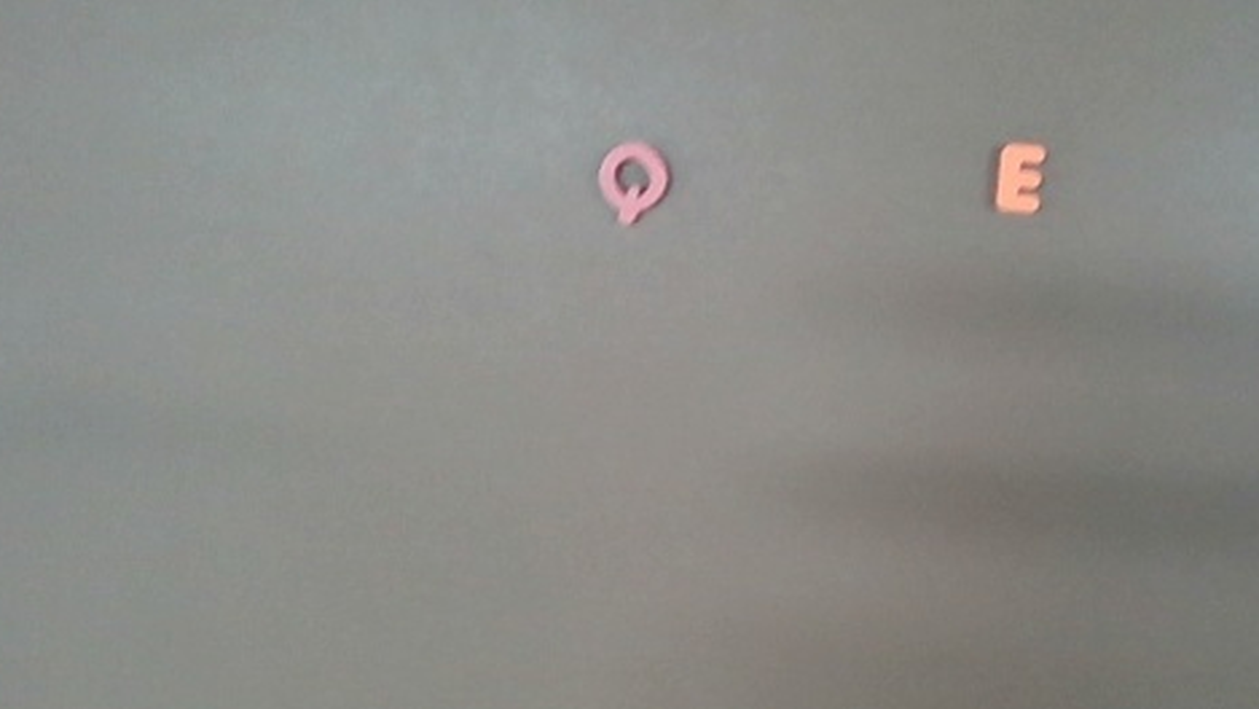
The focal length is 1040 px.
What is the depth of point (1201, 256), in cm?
52.3
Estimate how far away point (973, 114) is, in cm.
51.2
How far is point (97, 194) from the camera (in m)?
0.527
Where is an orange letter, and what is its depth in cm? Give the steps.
Pixel: (1018, 165)
Edges: (1015, 214), (1023, 142)
Apparent size = sqrt((1023 - 1015)**2 + (214 - 142)**2) = 72 px
Real size ~ 3.5 cm
Distance from the camera = focal length * real size / apparent size = 1040 * 3.5 / 72 = 50.6 cm
